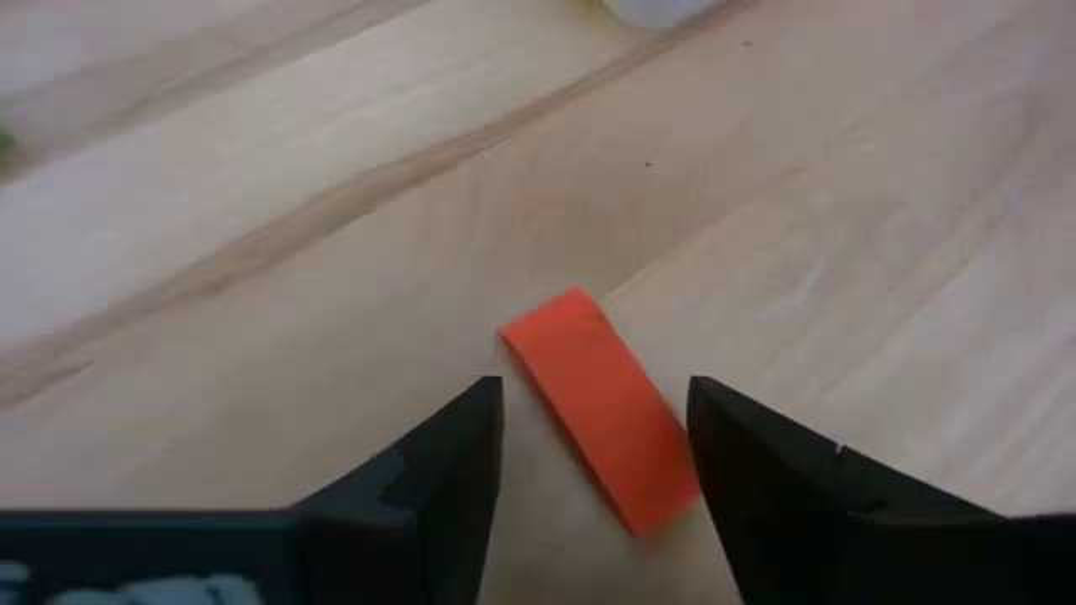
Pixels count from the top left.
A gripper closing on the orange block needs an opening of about 2 cm.
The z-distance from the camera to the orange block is 11 cm.
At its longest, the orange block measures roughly 5 cm.
